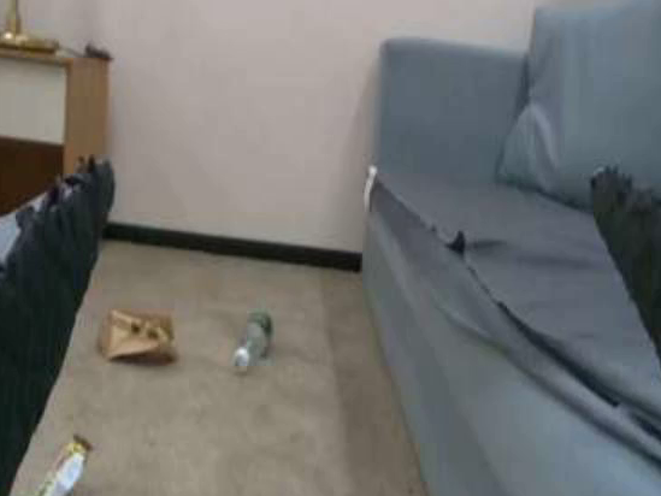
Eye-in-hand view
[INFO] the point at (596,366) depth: 21.2 inches
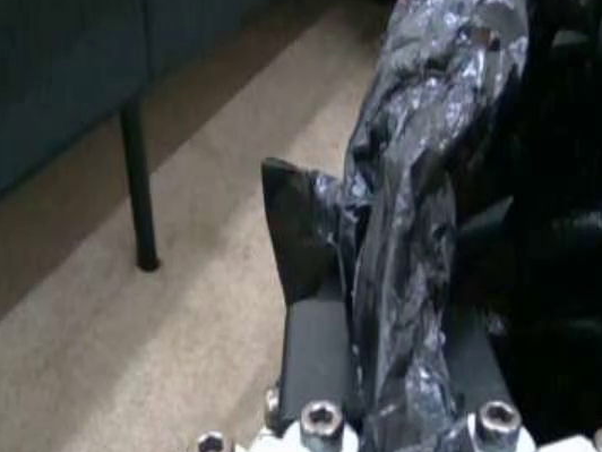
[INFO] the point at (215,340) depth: 24.6 inches
